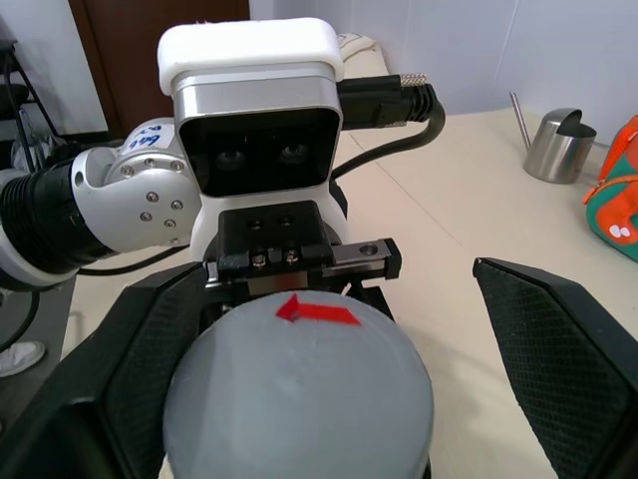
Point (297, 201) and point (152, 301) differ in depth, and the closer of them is point (152, 301).
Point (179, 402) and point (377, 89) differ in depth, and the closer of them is point (179, 402).
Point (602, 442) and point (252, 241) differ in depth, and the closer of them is point (602, 442).
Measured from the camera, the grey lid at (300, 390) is 68mm away.
